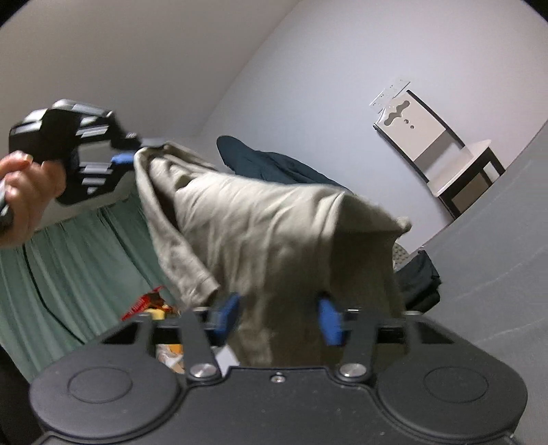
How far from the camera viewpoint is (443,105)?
1.23m

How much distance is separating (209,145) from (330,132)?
1.05 metres

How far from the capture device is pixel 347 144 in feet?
5.28

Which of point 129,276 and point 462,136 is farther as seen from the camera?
point 129,276

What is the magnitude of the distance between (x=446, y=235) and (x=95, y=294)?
1810mm

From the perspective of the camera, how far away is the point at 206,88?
162.2cm

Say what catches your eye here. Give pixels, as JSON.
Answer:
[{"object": "beige garment", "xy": [274, 232]}]

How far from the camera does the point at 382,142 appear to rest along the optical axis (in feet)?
4.93

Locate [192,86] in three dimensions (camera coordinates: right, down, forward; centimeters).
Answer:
(-61.2, -105.7, 150.6)

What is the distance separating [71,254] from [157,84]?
4.175 feet

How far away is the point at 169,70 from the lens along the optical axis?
123.2cm

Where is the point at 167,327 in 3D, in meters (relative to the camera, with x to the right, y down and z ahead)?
(-0.040, 0.033, 0.081)

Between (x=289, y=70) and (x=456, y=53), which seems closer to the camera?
(x=456, y=53)

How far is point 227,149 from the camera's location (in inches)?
66.65

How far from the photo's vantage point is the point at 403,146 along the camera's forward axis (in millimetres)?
1373

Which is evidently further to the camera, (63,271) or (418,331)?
(63,271)

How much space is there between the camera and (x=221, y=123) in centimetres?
194.0

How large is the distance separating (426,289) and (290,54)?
1.87m
